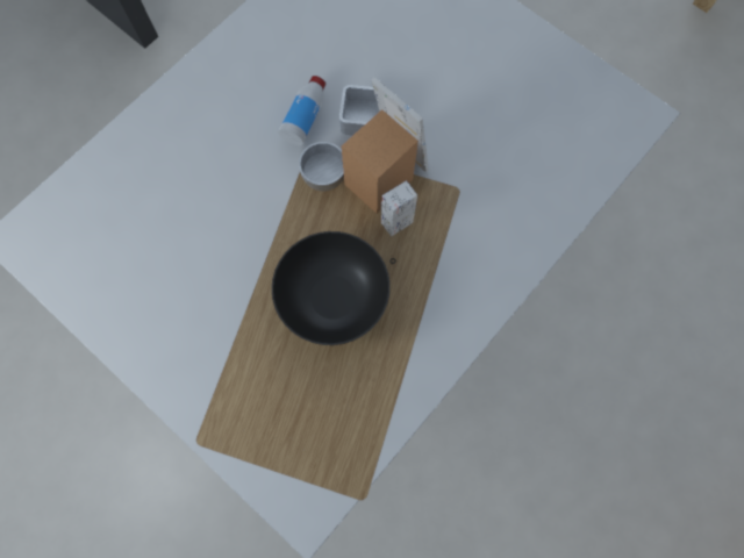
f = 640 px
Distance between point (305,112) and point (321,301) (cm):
34.0
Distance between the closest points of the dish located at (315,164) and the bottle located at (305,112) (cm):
1.7
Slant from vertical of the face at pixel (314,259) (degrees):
45
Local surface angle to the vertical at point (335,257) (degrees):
48
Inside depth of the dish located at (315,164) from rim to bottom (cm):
3.0
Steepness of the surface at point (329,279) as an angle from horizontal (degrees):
2
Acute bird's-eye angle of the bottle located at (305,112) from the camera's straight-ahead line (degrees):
22
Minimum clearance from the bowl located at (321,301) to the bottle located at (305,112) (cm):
19.6
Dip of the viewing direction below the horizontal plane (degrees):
73
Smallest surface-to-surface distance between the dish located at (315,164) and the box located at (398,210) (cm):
10.1
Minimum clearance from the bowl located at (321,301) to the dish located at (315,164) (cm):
10.4
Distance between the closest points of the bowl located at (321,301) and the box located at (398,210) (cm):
5.4
